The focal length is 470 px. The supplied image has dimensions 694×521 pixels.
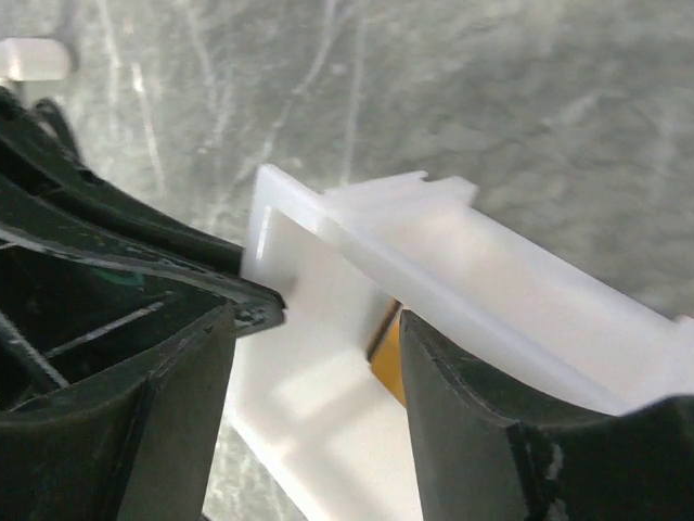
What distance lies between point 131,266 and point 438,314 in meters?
0.096

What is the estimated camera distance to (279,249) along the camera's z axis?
0.528ft

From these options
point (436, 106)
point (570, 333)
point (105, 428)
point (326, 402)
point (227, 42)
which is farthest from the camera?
point (227, 42)

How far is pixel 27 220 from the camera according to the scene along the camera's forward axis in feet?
0.444

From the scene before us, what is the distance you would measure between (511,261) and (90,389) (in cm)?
13.5

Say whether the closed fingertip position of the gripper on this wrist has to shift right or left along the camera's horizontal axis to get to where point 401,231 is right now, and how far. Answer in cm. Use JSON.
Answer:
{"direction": "right", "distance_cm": 2.8}

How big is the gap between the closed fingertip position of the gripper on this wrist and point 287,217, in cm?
3.4

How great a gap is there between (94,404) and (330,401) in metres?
0.148

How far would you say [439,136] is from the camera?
0.190 m

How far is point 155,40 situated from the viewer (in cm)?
31.3

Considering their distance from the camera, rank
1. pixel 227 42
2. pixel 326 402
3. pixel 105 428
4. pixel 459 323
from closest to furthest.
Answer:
pixel 105 428
pixel 459 323
pixel 326 402
pixel 227 42

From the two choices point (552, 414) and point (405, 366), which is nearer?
point (552, 414)

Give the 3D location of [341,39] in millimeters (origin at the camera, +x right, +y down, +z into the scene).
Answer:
(-3, -99, 210)

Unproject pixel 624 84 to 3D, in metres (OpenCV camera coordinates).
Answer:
(0.084, -0.053, 0.144)

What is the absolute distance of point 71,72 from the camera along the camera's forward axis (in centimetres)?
42.0

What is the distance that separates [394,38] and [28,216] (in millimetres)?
149

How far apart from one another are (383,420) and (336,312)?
56mm

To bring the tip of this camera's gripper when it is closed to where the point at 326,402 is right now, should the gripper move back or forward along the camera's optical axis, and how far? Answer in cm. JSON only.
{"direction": "forward", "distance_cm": 6.1}

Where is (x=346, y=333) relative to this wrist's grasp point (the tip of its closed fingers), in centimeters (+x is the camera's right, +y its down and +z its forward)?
(1.0, 1.5, 6.3)

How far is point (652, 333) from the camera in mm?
146

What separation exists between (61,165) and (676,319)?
8.24 inches

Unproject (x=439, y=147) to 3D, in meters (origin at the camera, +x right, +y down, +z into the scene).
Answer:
(0.037, -0.046, 0.191)

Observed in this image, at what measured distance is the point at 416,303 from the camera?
0.406ft

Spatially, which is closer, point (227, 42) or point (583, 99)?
point (583, 99)

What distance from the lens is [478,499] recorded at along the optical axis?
0.066m

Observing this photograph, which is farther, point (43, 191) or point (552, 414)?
point (43, 191)

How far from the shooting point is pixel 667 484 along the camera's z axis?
0.112ft
